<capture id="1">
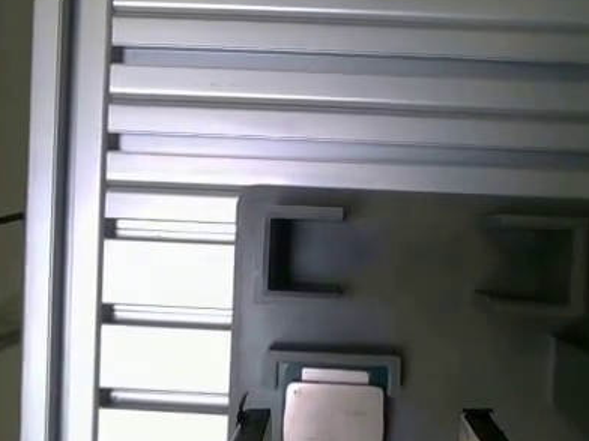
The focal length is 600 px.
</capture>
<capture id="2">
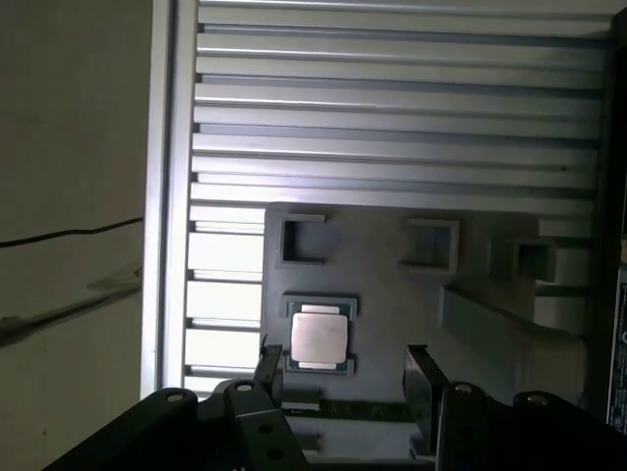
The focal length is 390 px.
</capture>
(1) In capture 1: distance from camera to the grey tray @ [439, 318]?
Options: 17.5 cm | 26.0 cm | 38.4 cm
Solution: 26.0 cm
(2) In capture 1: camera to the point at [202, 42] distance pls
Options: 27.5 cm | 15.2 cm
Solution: 27.5 cm
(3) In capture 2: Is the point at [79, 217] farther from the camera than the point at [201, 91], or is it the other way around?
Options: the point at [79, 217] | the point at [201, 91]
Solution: the point at [79, 217]
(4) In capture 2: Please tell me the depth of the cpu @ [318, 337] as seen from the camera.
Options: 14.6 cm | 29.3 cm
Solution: 29.3 cm
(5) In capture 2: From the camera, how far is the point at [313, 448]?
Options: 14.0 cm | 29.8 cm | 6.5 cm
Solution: 29.8 cm
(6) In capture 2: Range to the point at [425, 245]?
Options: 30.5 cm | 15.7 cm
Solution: 30.5 cm
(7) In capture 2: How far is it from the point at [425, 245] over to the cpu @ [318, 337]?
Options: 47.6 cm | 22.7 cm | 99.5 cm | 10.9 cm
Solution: 10.9 cm
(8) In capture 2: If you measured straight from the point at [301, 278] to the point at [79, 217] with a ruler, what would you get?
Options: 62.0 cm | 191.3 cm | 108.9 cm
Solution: 108.9 cm
